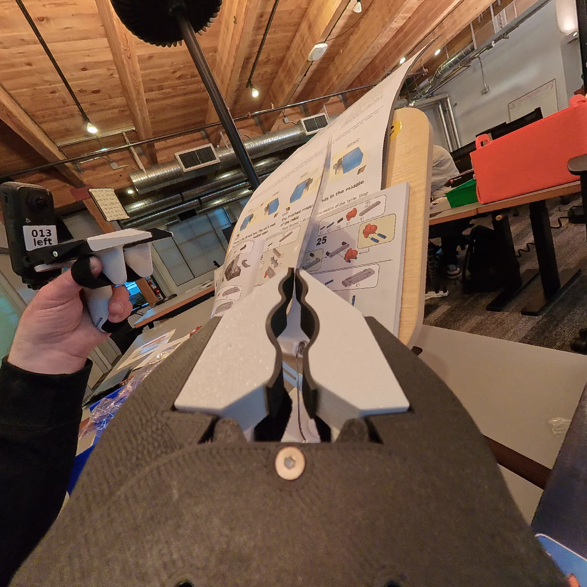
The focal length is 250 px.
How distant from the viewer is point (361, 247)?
0.197 meters

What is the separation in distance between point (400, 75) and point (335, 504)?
0.353 m

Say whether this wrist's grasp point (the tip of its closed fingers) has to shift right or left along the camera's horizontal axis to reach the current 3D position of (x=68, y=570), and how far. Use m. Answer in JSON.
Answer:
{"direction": "left", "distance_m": 0.035}

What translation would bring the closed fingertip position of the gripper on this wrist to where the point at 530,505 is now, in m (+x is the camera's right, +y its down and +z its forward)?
(0.182, 0.178, 0.037)

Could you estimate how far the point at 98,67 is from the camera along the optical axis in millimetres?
2769

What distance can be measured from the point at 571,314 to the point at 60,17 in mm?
4422

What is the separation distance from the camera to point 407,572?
37 millimetres

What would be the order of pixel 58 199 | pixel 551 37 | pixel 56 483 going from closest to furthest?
pixel 56 483
pixel 58 199
pixel 551 37

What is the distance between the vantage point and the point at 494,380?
0.299 metres

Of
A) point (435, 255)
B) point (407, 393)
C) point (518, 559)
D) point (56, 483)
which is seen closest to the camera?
point (518, 559)

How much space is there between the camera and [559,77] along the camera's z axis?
15.535 feet

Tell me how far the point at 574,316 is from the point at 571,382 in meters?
1.501

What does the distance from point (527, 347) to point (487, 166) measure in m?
1.247

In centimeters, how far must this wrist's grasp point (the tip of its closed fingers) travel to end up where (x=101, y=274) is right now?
27.0

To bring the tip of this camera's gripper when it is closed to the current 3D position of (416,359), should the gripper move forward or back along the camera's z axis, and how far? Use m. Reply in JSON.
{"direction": "back", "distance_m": 0.075}

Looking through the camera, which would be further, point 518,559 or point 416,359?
point 416,359

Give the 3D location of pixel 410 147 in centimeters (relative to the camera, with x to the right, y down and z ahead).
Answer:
(9.2, -11.6, 19.5)

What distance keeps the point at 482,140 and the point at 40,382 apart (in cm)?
181.5

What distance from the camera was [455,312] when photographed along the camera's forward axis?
1706 mm

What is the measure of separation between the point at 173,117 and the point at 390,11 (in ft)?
11.993

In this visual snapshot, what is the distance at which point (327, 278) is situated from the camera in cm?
21.4

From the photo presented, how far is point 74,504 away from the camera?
4.7cm

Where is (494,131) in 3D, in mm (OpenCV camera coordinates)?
(2361, -1911, 2897)

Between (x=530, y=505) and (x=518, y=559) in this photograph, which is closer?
(x=518, y=559)

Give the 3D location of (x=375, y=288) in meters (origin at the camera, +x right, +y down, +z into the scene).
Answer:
(0.058, -0.004, 0.175)

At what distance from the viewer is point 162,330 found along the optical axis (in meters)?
1.464

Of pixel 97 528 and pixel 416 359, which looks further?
pixel 416 359
